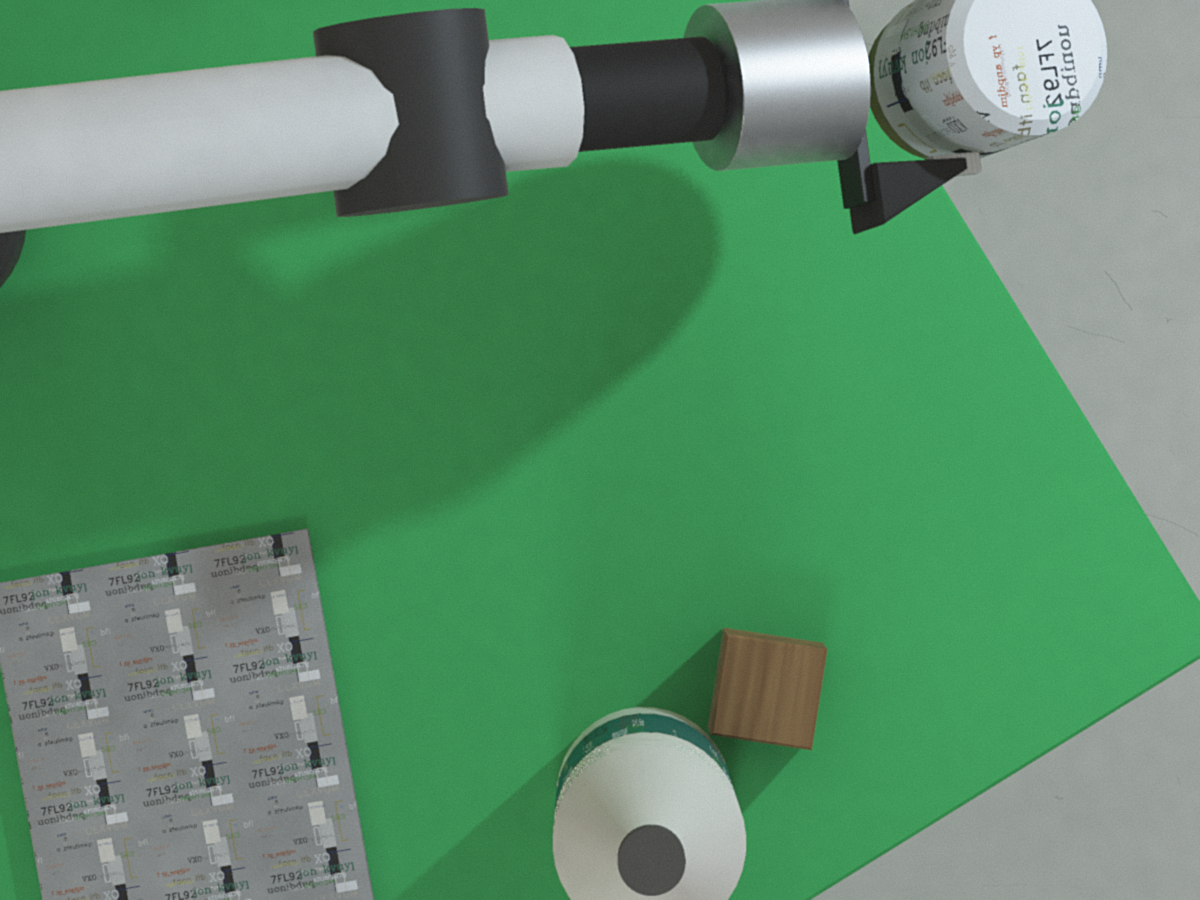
1. Not the pixel distance, the real one: how far is the spot at 531,180 from the jar at 984,72? [m]
0.3
2. I'd like the distance from the camera to the block at 767,688. [m]
2.3
3. What's the camera's distance to the spot at 122,453? [m]
2.4
4. depth from camera for the jar at 984,72
[m]
2.1
5. Which is the closer of the two, the spot at 480,790 or the spot at 394,134?
spot at 394,134
6. What is the distance between the camera and the bottle at 647,812? [m]
2.1
7. From the camera, how far is the spot at 68,423? [m]
2.4
